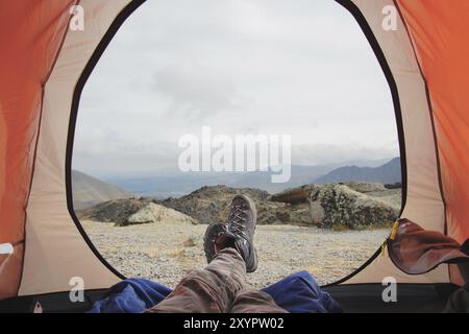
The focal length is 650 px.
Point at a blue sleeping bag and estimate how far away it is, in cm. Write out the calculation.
Location: (282, 294)
Opposite edges: (93, 305), (328, 294)
Apparent size = sqrt((328 - 93)^2 + (305 - 294)^2) = 235 px
Real size ≈ 76.0 cm
Distance = focal length * real size / apparent size = 650 * 76.0 / 235 = 210.2 cm
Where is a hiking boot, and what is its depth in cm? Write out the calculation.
Location: (242, 230)
Opposite edges: (238, 195), (247, 271)
Apparent size = sqrt((247 - 238)^2 + (271 - 195)^2) = 77 px
Real size ≈ 28.8 cm
Distance = focal length * real size / apparent size = 650 * 28.8 / 77 = 243.1 cm
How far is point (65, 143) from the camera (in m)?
2.319
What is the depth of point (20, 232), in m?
2.229
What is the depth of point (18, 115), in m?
2.137
